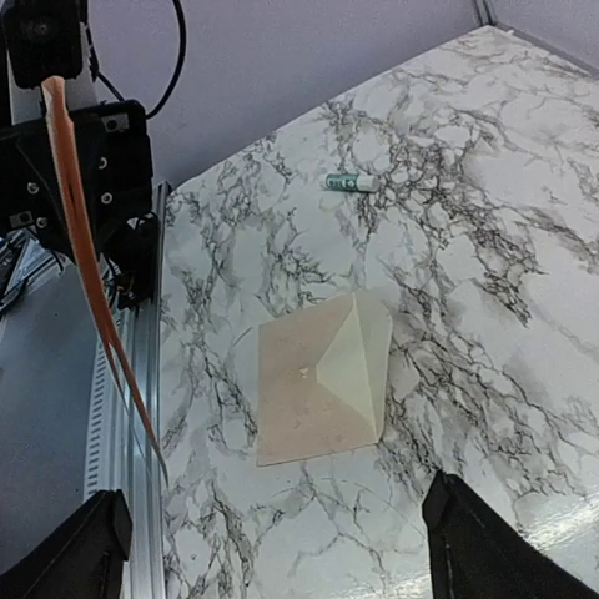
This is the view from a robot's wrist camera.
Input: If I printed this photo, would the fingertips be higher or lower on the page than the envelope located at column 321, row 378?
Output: In the photo, the fingertips appear lower than the envelope located at column 321, row 378.
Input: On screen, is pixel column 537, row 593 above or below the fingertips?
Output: In the 2D image, pixel column 537, row 593 is below the fingertips.
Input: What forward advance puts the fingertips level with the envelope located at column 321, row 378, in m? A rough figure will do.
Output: 0.26m.
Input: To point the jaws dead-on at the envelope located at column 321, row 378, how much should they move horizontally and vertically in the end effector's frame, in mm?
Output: It's 54mm to the right and 153mm down in the gripper's frame.
